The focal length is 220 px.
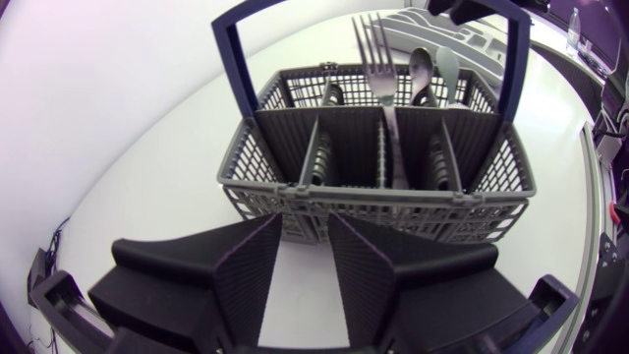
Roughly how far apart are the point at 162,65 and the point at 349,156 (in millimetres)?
545

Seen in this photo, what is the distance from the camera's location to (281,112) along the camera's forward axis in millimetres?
183

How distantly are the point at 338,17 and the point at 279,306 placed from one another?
35.30 inches

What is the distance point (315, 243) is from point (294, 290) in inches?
2.10

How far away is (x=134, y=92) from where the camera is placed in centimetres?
43.3

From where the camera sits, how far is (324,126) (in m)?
0.18

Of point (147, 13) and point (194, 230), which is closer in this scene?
point (194, 230)

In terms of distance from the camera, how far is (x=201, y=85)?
1.867 feet

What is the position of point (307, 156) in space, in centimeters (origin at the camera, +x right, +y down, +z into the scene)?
(0.1, -0.3, 16.0)

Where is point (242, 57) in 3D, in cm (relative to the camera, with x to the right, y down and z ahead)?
(-4.8, -7.8, 15.2)

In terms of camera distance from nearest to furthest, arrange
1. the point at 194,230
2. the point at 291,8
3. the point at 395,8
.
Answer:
1. the point at 194,230
2. the point at 291,8
3. the point at 395,8

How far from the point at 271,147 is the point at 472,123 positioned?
185mm

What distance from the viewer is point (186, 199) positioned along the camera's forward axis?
30.2 cm

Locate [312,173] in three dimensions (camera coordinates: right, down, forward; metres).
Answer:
(0.005, 0.009, 0.161)

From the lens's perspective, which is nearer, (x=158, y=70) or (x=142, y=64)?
(x=142, y=64)

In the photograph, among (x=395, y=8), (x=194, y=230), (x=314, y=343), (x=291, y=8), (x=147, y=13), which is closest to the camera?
(x=314, y=343)

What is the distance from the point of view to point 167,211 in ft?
0.96

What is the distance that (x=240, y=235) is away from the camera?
0.216 ft

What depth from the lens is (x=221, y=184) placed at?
0.484 feet

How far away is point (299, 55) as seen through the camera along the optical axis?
53.0 cm

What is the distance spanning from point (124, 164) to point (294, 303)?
519 mm

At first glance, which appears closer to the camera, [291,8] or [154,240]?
[154,240]

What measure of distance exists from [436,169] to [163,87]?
624 millimetres
